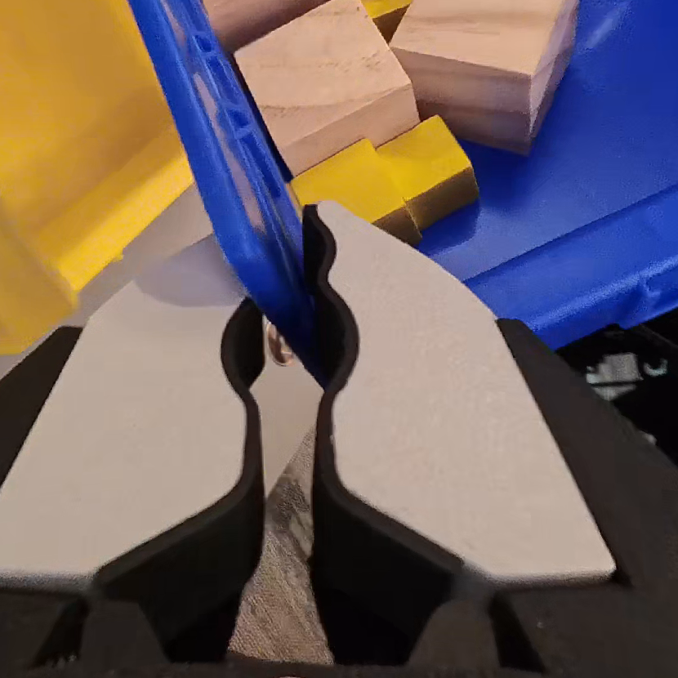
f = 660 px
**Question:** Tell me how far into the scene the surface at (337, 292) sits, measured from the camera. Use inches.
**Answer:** 3.9 in

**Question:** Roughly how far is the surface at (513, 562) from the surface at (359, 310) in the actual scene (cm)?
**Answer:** 4.1 cm

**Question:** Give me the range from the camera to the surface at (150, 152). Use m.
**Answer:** 0.333 m

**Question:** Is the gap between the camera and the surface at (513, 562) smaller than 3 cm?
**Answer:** no

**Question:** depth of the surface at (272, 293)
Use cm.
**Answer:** 10.7 cm

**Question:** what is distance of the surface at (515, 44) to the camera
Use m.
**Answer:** 0.160 m

